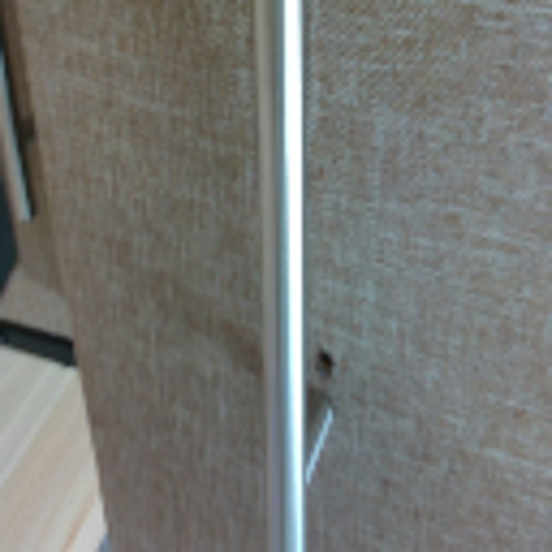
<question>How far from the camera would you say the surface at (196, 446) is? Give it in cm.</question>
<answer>21.0 cm</answer>
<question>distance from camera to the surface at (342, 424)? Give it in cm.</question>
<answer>18.0 cm</answer>
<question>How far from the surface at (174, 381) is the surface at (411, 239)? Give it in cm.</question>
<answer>10.1 cm</answer>
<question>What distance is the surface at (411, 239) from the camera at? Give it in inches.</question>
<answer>5.8 in</answer>
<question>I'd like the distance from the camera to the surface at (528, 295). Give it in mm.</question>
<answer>143 mm</answer>
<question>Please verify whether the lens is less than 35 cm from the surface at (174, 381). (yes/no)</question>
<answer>Yes</answer>
